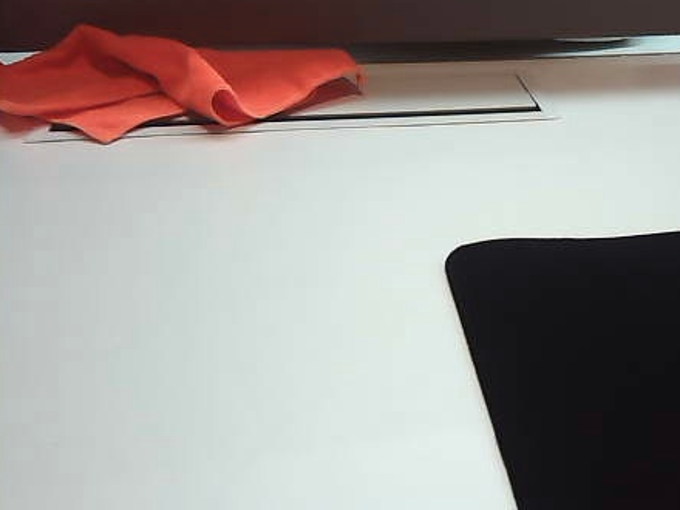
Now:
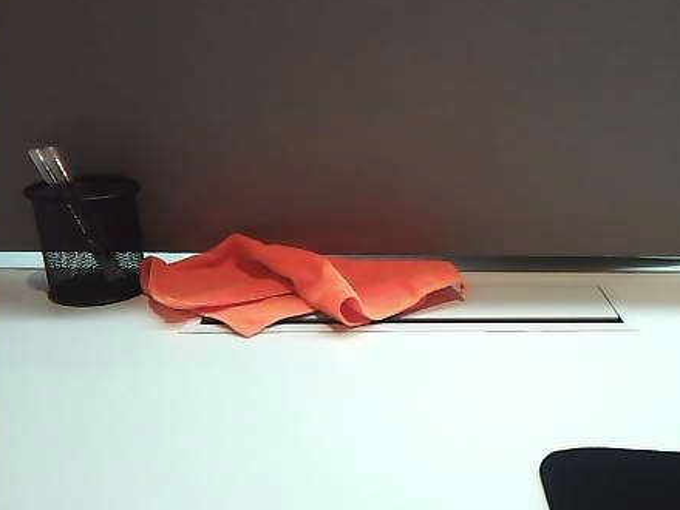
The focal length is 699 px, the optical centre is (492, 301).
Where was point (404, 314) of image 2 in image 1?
[291, 111]
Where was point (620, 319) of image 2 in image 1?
[538, 107]
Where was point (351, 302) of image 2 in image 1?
[224, 95]
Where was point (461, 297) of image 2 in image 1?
[358, 90]
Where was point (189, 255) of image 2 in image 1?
[30, 54]
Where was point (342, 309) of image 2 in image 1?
[214, 105]
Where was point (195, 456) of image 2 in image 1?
[46, 274]
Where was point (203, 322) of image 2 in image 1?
[52, 129]
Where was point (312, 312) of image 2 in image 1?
[183, 113]
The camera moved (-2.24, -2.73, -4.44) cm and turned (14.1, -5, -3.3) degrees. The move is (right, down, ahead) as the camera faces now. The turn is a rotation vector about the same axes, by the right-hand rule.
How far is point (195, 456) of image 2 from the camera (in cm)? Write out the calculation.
Match in image 1: (46, 274)
Lens distortion: small
With the camera's turn undone = (46, 274) rotated by (-14.1, 5, 3.3) degrees = (119, 422)
Shift in x = 119 - 195 = -76 px
Pixels from centre = 119 - 492 = -373 px
Depth = (focal length × move right - pixels from centre × move ahead) / shift = (699 × (-2.24) - (-373) × (-4.44)) / (-76) = (-1565.76 - 1656.12) / (-76) = -3221.88 / (-76) = 42.4 cm
